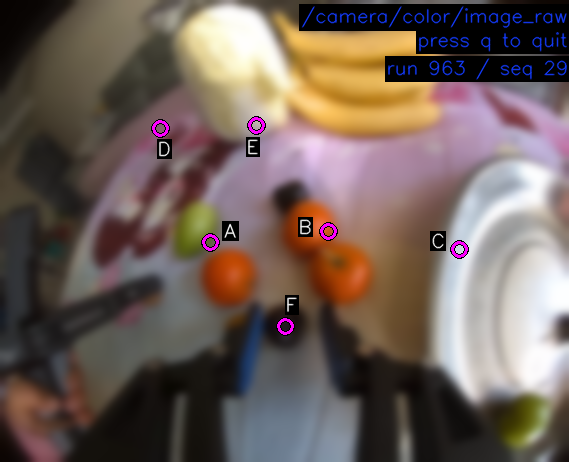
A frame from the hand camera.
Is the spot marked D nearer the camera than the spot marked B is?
no
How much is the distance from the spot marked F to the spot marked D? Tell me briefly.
~23.2 inches
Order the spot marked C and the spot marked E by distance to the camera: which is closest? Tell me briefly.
the spot marked C
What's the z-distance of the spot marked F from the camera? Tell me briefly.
Maybe 4.6 inches.
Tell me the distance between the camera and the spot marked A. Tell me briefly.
Estimated at 7.3 inches.
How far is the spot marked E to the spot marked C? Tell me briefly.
Best guess: 8.5 inches.
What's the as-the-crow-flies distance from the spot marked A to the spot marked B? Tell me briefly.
Straight line: 4.2 inches.
